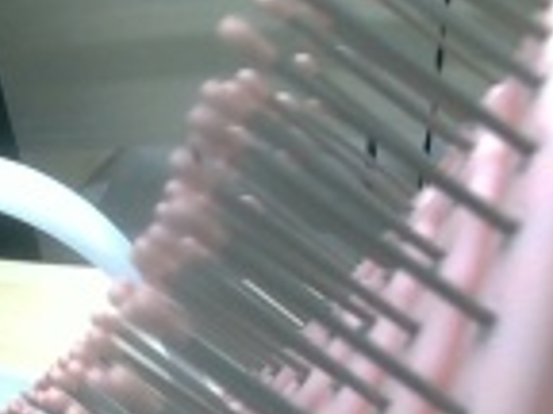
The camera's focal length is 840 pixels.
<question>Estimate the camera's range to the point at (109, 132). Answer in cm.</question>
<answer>Approximately 163 cm.</answer>
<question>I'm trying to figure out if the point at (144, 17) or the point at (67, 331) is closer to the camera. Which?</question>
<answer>The point at (67, 331).</answer>
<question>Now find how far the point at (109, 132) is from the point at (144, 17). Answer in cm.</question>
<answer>Approximately 26 cm.</answer>
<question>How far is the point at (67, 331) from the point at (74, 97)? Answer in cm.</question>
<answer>Approximately 131 cm.</answer>
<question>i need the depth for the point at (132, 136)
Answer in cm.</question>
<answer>Approximately 162 cm.</answer>
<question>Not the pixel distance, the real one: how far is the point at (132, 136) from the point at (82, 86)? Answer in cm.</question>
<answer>Approximately 14 cm.</answer>
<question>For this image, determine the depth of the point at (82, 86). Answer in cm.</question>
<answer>Approximately 159 cm.</answer>
